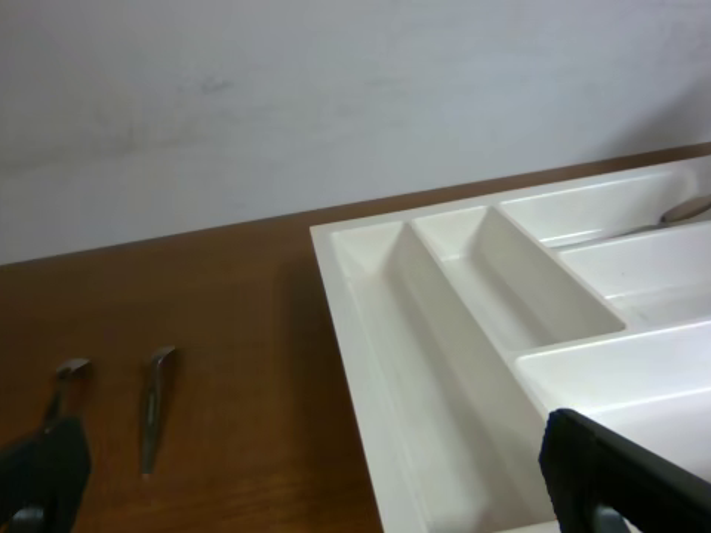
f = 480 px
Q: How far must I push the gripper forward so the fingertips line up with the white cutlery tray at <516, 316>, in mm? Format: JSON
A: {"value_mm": 253}
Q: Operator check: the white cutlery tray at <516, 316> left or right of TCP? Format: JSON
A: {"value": "right"}
